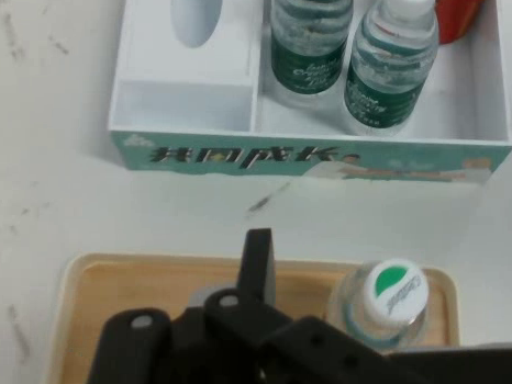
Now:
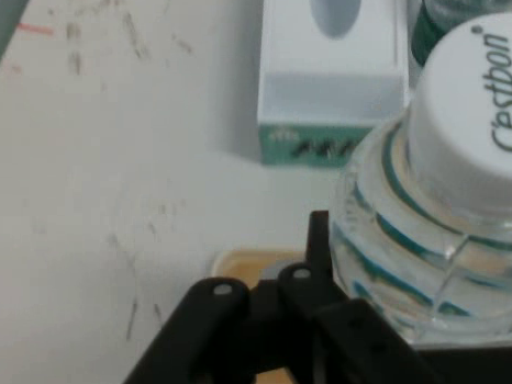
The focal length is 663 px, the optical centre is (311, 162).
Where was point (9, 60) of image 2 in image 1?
out of view
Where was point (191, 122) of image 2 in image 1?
[61, 124]
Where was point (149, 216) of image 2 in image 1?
[13, 216]
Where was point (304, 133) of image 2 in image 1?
[159, 140]
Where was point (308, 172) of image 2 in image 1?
[173, 175]
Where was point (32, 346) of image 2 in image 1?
out of view
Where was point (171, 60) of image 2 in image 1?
[46, 62]
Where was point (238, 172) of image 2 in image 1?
[104, 174]
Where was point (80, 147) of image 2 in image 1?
out of view
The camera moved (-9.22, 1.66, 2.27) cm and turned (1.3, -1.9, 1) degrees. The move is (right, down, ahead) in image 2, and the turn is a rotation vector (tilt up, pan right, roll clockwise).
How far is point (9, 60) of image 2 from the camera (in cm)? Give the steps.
Match in image 1: out of view, so can't triangulate
Estimated depth ≈ 56.7 cm
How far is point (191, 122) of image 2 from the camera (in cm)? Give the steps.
Match in image 1: (61, 124)
Lens distortion: small
Corrected for the turn = (61, 124) rotated by (-1.3, 1.9, -1) degrees = (86, 144)
Disparity in x = 86 - 191 = -105 px
Pixels from centre = 86 - 311 = -225 px
Depth = (focal length * move right - pixels from centre * move ahead) / disparity = (663 * (-9.22) - (-225) * 2.27) / (-105) = (-6112.86 - (-510.75)) / (-105) = -5602.11 / (-105) = 53.4 cm
